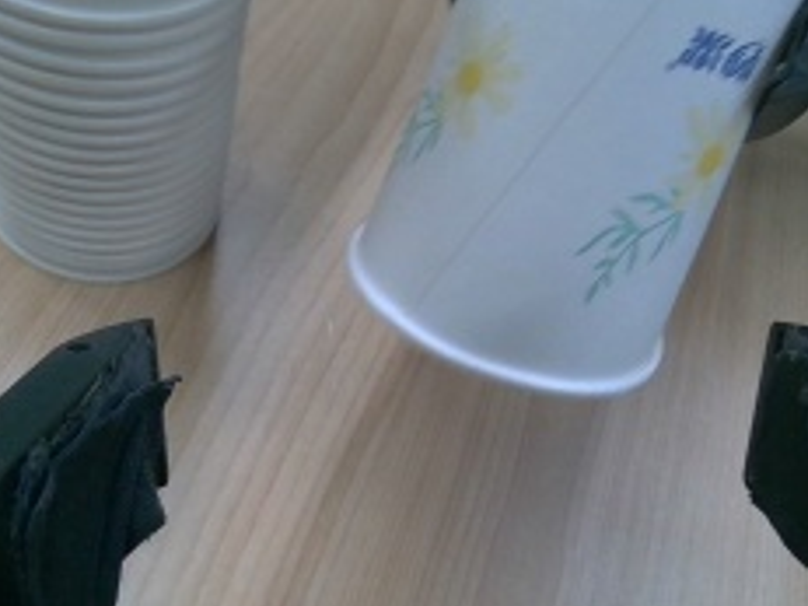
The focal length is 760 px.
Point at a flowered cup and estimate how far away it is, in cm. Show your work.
Location: (522, 250)
Opposite edges: (439, 62), (723, 181)
Span in the image = √((723 - 439)² + (181 - 62)²) = 308 px
Actual span ≈ 5.3 cm
Depth = focal length · actual span / span in the image = 760 · 5.3 / 308 = 13.1 cm
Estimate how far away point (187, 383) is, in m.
0.22
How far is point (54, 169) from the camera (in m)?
0.18
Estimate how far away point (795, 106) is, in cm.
12.2
